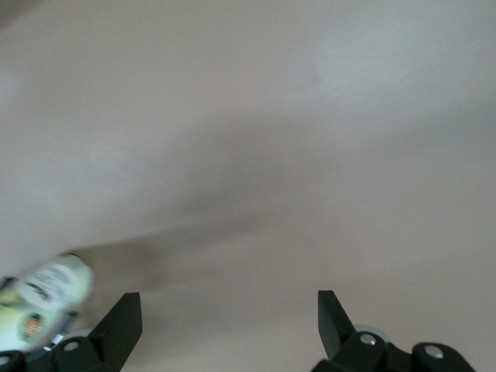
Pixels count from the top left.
Distance from the fingertips to the can at x=39, y=302: 30.9 centimeters.
